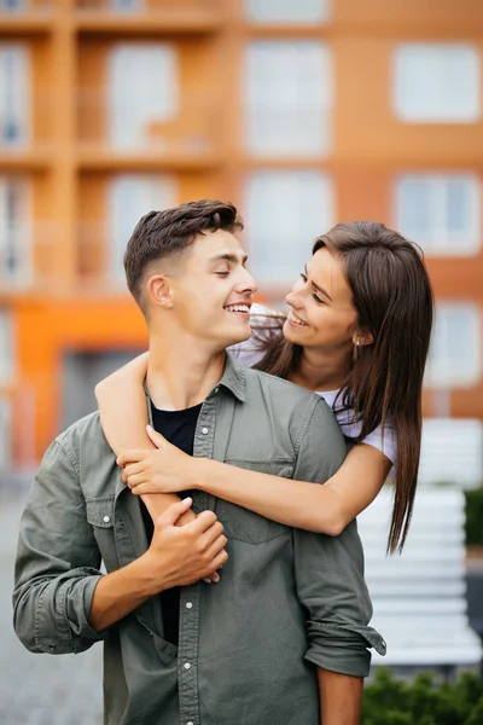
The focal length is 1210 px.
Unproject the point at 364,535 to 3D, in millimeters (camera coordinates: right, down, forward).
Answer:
(529, 748, 5219)

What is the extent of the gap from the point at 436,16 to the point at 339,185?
3.98 metres

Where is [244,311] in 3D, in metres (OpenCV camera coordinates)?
(0.01, -0.11, 2.51)

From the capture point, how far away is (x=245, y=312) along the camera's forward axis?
8.26ft

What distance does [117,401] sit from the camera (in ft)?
8.33

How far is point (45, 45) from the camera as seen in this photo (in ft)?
78.1

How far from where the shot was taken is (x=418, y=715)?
3.75m

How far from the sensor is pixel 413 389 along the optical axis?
270 centimetres

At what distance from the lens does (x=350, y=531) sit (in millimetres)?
2512

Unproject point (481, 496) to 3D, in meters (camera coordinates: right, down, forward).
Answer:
(1.66, 0.92, 8.36)

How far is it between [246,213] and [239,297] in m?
21.3

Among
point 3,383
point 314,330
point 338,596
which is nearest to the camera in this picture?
point 338,596

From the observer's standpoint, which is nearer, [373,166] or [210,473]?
[210,473]

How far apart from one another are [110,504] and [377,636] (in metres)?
0.60

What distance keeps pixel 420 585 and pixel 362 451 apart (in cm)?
270

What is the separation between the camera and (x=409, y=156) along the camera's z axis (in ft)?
76.9

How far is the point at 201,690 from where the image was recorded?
237 cm

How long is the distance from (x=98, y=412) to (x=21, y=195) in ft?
70.9

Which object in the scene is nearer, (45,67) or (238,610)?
(238,610)

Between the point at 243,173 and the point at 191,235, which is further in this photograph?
the point at 243,173

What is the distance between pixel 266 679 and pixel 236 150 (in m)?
21.4

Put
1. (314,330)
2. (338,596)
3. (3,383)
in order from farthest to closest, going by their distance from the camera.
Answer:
(3,383)
(314,330)
(338,596)

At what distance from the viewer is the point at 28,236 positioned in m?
23.7
